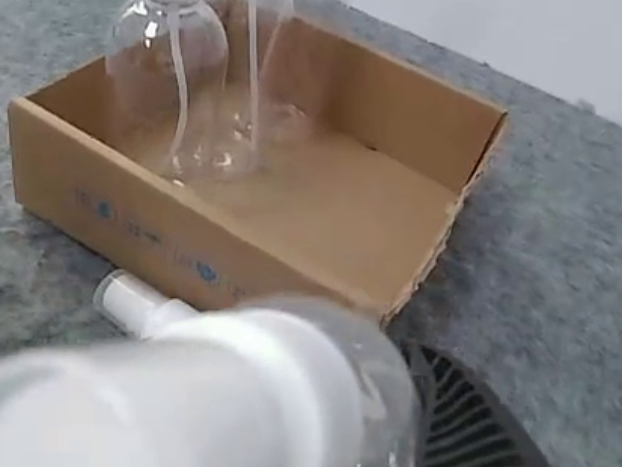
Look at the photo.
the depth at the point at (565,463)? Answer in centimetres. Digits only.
25.3
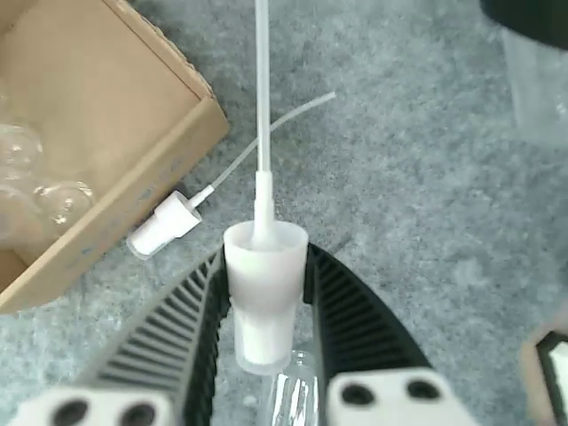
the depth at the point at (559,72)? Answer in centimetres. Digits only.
22.5
